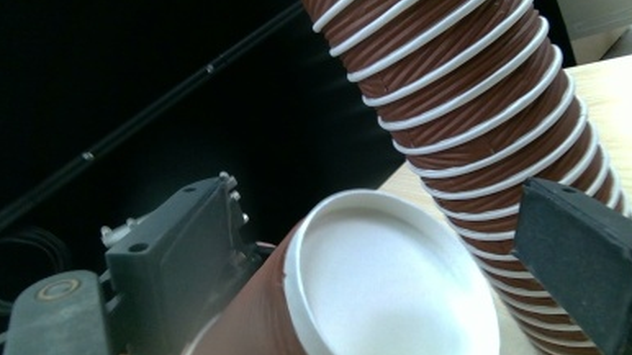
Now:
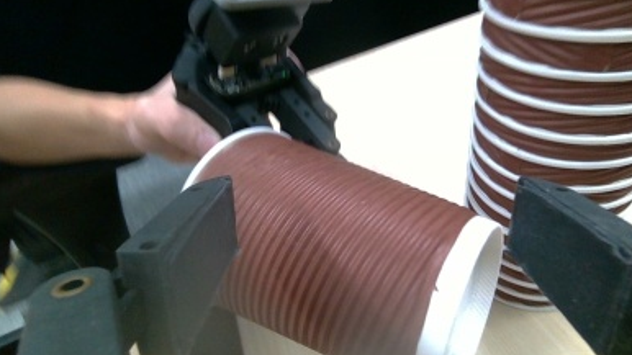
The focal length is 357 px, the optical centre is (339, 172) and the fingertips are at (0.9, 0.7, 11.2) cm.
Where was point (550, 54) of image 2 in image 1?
[450, 159]
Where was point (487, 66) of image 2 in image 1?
[425, 182]
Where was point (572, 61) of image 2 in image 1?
[467, 157]
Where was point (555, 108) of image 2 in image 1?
[486, 192]
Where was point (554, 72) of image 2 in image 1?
[463, 169]
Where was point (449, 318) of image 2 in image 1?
out of view
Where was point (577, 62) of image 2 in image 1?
[471, 156]
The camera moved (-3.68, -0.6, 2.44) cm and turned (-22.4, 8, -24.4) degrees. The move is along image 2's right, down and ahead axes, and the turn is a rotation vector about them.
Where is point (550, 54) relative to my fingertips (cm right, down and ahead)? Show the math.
Same point in image 1: (450, 159)
Lens distortion: small
Corrected for the turn = (450, 159) rotated by (22.4, -8, 24.4) degrees = (429, 57)
Parallax in x = 429 - 550 = -121 px
Pixels from centre = 429 - 339 = 90 px
Depth = (focal length * move right - pixels from centre * move ahead) / parallax = (357 * (-3.68) - 90 * 2.44) / (-121) = (-1313.76 - 219.6) / (-121) = -1533.36 / (-121) = 12.7 cm
Right of the camera = (x - centre x) * depth / focal length = (550 - 339) * 12.7 / 357 = 7.5 cm
Down from the camera = (y - centre y) * depth / focal length = (54 - 172) * 12.7 / 357 = -4.2 cm
From the fingertips = (right, down, depth) - fingertips = (7.5, -4.2, 12.7) - (0.9, 0.7, 11.2) = (6.6, -4.9, 1.5) cm
Is that point where the fingertips would close? no
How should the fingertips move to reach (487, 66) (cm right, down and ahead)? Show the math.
Same point in image 1: (425, 182)
Lens distortion: small
Corrected for the turn = (425, 182) rotated by (22.4, -8, 24.4) degrees = (396, 68)
Parallax in x = 396 - 487 = -91 px
Pixels from centre = 396 - 339 = 57 px
Depth = (focal length * move right - pixels from centre * move ahead) / parallax = (357 * (-3.68) - 57 * 2.44) / (-91) = (-1313.76 - 139.08) / (-91) = -1452.84 / (-91) = 16.0 cm
Right of the camera = (x - centre x) * depth / focal length = (487 - 339) * 16.0 / 357 = 6.6 cm
Down from the camera = (y - centre y) * depth / focal length = (66 - 172) * 16.0 / 357 = -4.8 cm
From the fingertips = (right, down, depth) - fingertips = (6.6, -4.8, 16.0) - (0.9, 0.7, 11.2) = (5.7, -5.5, 4.8) cm
Is that point where the fingertips would close? no
